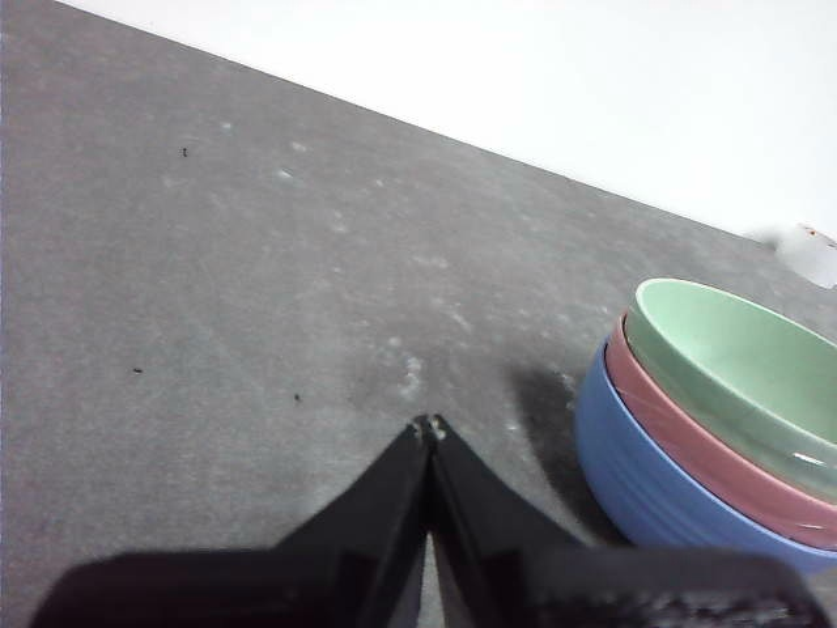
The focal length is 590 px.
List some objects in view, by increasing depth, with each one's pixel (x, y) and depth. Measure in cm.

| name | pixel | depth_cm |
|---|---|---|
| pink bowl | [784, 509] | 23.8 |
| blue bowl | [645, 493] | 26.3 |
| green bowl | [759, 380] | 35.4 |
| white object | [811, 254] | 99.1 |

